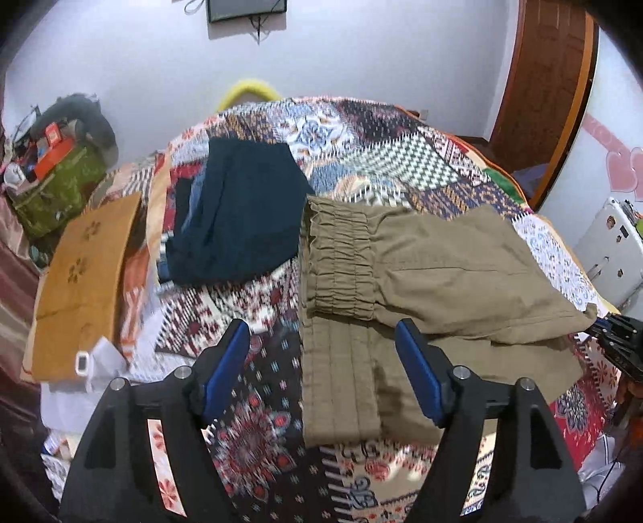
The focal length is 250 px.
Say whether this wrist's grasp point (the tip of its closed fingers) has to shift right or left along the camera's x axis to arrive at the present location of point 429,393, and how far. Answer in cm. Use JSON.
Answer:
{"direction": "right", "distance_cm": 3.6}

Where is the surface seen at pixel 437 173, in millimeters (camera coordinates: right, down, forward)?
(268, -201, 508)

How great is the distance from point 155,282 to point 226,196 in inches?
7.51

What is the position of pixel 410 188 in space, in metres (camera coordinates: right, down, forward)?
(0.163, -0.131, 0.427)

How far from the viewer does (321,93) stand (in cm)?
128.2

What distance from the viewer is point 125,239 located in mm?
432

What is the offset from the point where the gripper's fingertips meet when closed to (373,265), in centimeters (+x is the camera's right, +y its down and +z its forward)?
(3.4, -3.1, 3.0)

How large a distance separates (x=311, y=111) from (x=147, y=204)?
0.55m

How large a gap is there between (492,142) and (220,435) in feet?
8.85

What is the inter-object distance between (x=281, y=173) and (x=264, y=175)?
3.3cm

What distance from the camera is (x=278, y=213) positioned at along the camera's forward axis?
388mm

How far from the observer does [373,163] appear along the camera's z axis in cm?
50.3

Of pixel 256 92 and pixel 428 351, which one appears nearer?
pixel 428 351

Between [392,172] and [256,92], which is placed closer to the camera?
[392,172]

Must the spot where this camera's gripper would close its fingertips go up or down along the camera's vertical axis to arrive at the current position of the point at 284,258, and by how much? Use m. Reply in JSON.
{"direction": "up", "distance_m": 0.037}

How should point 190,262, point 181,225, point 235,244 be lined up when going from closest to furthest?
1. point 190,262
2. point 235,244
3. point 181,225

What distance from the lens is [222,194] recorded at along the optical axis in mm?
393

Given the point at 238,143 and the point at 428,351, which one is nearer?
the point at 428,351

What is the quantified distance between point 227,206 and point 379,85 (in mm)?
1524

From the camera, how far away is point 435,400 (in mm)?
64

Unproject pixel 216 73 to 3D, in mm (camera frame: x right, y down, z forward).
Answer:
(-579, -1019, 972)

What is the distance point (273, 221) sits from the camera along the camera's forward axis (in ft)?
1.24

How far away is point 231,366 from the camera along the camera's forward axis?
0.277 ft

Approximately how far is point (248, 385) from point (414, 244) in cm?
19.0

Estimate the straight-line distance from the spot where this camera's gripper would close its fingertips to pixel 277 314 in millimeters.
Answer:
131

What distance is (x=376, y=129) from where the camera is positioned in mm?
602

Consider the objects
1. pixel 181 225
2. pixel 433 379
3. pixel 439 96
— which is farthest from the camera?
pixel 439 96
